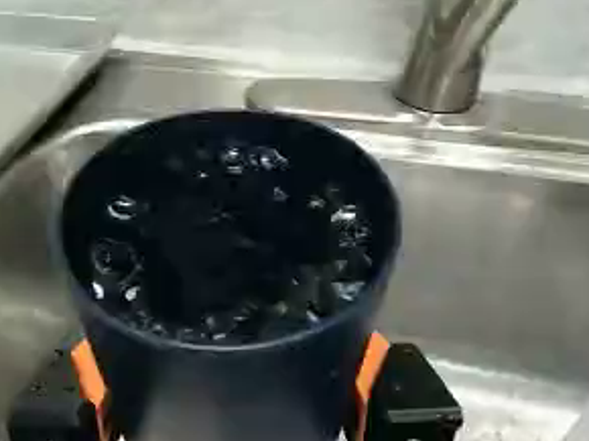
The front-to-back separation from the point at (3, 326) back to the point at (214, 41) is 13.4 cm.
From the viewpoint of this photo, the point at (330, 397) is 10.3 cm away.
Measured from the camera, the point at (587, 104) is 39.7 cm away.
Of the point at (9, 100) and the point at (289, 53), the one with the larger depth is the point at (289, 53).
Measured in 3D, the distance from the point at (587, 104) to the point at (214, 41) is 29.7 cm.
A string stretched from the point at (108, 23) to the point at (9, 100) would measure 10.6 cm.
In this image, the depth of the point at (108, 23) is roughly 39.4 cm.
As the crow flies, the point at (3, 326) to the point at (289, 53) is 31.1 cm.
